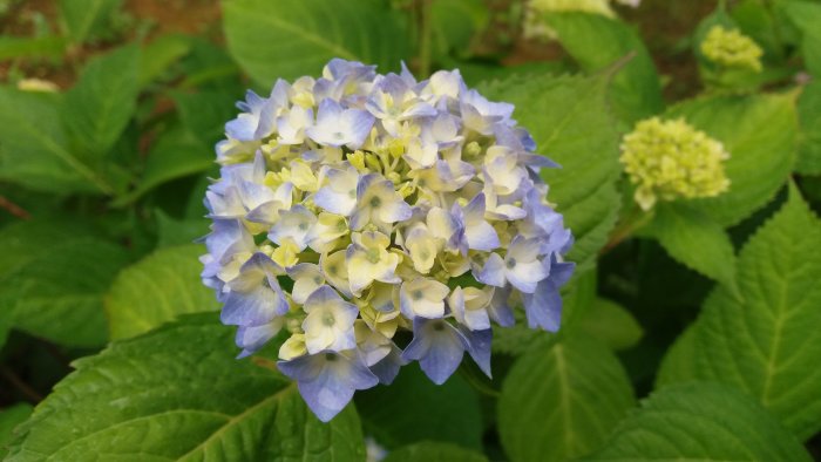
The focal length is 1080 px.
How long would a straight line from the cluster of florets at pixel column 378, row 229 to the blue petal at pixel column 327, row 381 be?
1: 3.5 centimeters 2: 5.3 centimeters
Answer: 2: 5.3 centimeters
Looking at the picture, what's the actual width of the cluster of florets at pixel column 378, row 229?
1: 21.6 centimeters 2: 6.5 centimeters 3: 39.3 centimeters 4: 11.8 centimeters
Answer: 4: 11.8 centimeters
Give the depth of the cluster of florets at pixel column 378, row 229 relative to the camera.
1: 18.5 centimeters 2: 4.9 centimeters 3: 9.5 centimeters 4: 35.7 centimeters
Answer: 4: 35.7 centimeters
